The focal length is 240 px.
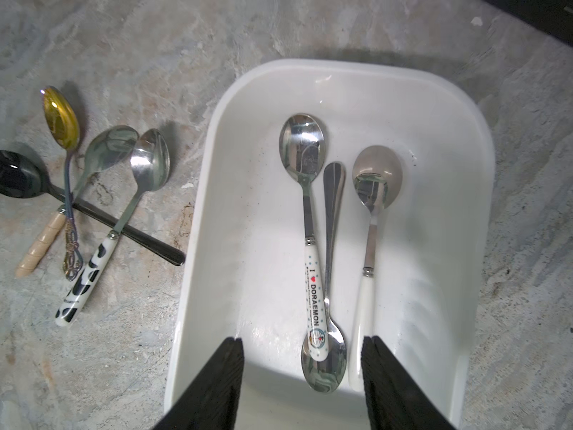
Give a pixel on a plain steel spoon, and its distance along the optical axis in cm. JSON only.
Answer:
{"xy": [333, 223], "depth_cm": 19.6}

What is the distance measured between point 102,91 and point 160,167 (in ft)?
0.308

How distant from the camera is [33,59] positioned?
0.242 meters

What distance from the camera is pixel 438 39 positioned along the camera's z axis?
0.619 ft

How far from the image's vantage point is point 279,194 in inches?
8.01

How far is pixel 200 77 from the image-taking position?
21.9cm

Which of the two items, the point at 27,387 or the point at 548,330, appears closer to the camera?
the point at 548,330

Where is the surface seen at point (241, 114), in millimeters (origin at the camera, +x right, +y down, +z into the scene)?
(-31, -65, 169)

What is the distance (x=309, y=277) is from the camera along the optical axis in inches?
7.63

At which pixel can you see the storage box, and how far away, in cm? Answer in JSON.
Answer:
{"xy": [231, 223], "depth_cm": 19.5}

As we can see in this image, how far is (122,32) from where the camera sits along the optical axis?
230mm

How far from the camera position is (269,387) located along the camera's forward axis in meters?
0.201

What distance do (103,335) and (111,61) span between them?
238mm

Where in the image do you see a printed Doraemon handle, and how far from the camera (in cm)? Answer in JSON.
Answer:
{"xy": [311, 268], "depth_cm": 19.4}

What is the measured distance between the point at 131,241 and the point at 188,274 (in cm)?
11.2

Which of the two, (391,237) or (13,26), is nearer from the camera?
(391,237)

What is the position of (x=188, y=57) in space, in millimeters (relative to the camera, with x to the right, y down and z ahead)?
(-88, -133, 221)

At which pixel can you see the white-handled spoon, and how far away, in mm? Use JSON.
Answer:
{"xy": [369, 261], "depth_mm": 188}

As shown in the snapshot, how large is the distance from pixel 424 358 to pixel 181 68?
0.292 metres

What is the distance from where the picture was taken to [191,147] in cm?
21.9
